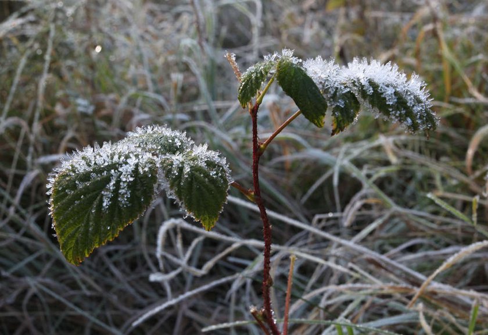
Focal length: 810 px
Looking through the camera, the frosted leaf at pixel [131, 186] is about 34.3 centimetres away.
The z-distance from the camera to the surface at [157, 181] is 34.8 centimetres.
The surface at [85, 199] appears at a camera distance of 35.1 centimetres.
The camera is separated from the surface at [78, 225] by 35.3 centimetres.
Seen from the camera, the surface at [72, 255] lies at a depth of 35.5 centimetres.
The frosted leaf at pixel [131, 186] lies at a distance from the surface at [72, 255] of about 4.2 centimetres.
